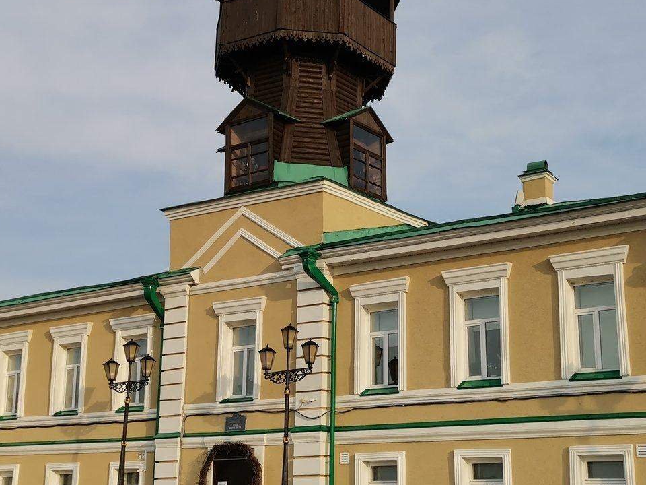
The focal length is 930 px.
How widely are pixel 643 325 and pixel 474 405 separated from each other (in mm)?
4150

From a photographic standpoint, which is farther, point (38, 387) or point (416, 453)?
point (38, 387)

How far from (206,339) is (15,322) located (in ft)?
29.2

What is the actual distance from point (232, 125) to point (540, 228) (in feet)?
36.9

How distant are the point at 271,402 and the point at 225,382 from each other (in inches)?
71.5

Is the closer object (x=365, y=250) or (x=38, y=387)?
(x=365, y=250)

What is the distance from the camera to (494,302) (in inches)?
830

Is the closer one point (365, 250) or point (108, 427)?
point (365, 250)

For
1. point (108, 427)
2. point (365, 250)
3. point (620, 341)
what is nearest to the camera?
point (620, 341)

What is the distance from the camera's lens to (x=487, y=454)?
19956 millimetres

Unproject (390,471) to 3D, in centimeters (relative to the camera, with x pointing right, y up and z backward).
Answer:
(160, -542, -2186)

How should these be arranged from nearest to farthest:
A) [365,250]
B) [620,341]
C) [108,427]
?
[620,341] < [365,250] < [108,427]

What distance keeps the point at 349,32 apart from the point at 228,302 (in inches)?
346

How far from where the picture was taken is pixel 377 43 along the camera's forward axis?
2888 centimetres

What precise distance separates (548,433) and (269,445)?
7530 millimetres

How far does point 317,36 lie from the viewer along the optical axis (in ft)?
89.7

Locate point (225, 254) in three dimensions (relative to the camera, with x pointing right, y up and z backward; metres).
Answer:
(-2.66, -0.35, -25.75)

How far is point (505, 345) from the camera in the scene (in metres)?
20.3

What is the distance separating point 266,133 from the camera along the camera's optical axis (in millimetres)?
27079

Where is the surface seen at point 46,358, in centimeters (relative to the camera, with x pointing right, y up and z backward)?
(-875, -367, -3007)

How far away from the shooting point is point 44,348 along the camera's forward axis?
30254mm

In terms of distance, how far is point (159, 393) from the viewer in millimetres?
26251

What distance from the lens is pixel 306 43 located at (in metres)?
27.5
